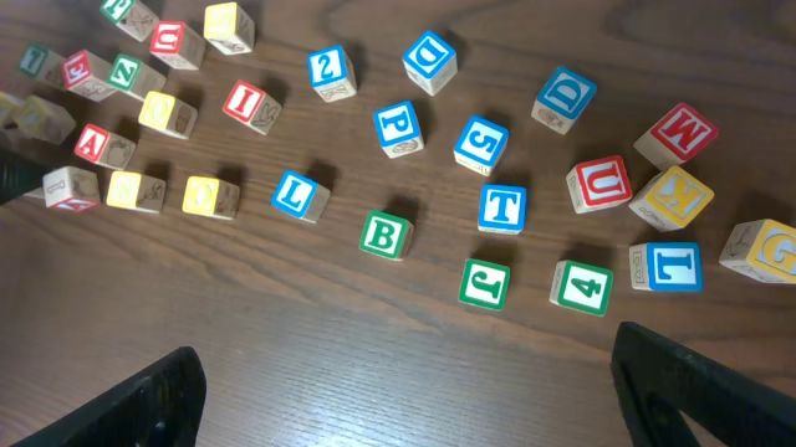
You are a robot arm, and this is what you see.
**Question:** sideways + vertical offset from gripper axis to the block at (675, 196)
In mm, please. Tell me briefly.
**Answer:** Move the gripper 179 millimeters right and 21 millimeters down.

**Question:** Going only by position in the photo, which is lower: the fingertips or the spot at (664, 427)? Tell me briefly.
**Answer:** In the photo, the spot at (664, 427) appears lower than the fingertips.

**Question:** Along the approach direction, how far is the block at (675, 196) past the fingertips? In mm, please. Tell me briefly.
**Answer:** It's 169 millimeters.

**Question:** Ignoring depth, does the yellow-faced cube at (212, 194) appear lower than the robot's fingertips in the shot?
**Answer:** No.

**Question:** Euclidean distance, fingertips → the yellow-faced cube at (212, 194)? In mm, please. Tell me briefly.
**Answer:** It's 276 millimeters.

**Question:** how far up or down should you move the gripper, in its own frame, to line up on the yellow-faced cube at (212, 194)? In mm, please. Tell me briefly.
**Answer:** The gripper should go 43 millimeters down.

